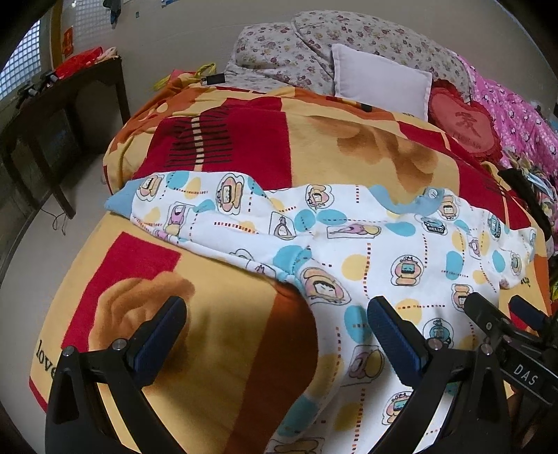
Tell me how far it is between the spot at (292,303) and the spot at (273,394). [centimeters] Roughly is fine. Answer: About 7 cm.
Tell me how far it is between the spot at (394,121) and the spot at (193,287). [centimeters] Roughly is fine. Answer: About 46 cm.
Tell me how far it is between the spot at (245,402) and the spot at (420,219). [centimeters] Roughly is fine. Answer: About 22 cm.
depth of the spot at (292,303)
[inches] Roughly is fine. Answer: The camera is 6 in from the spot at (292,303).
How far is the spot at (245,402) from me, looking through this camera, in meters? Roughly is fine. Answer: Depth: 0.11 m.
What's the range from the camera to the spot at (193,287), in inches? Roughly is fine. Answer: It's 6 in away.
